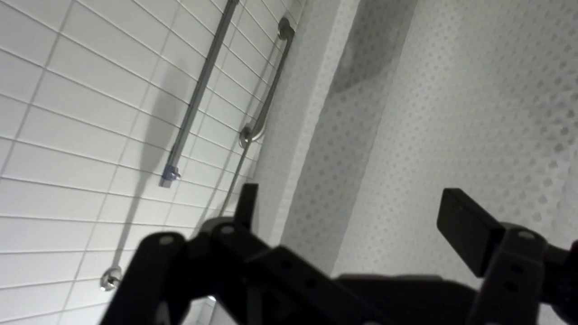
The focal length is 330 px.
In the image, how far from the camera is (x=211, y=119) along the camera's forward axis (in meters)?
1.084

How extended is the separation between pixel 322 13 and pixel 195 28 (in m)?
0.821

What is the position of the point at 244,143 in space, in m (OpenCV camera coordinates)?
(-0.168, -0.070, 1.225)

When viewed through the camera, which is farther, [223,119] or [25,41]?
[223,119]

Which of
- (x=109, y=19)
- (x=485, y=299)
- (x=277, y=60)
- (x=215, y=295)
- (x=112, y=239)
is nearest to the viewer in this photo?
(x=485, y=299)

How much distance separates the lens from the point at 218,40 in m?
1.028

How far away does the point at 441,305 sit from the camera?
8.5 cm

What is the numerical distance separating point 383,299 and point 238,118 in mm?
1152

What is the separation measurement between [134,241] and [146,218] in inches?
2.77

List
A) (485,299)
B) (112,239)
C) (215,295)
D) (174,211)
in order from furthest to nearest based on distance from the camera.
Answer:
(174,211), (112,239), (215,295), (485,299)

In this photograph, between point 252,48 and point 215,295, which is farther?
point 252,48

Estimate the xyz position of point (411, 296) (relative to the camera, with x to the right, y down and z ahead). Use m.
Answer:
(0.032, 0.036, 0.088)

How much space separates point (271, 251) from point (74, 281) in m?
0.917

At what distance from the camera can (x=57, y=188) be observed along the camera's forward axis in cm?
72.2

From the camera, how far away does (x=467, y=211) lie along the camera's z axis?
0.136m

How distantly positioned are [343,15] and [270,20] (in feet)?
3.611

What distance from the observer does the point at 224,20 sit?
102.8 cm

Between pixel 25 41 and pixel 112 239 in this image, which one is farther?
pixel 112 239

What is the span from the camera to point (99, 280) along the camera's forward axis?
86.4cm

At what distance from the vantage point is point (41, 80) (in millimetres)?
654

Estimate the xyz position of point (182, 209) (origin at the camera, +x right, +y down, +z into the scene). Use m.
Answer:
(-0.345, 0.150, 1.063)

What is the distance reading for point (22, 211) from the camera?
675 mm

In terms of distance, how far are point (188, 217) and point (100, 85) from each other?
506 mm
